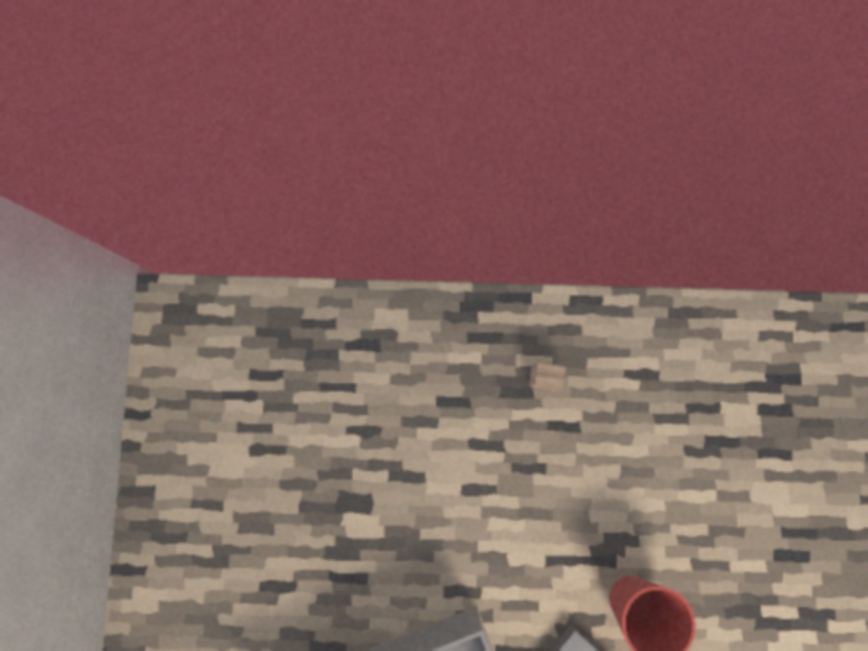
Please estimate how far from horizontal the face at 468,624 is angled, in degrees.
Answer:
90°
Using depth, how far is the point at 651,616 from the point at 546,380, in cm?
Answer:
27.0 cm
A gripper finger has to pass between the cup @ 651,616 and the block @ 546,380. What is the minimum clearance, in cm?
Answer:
20.4 cm
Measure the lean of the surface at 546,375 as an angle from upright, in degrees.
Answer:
90°
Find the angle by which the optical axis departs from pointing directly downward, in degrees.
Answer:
8°
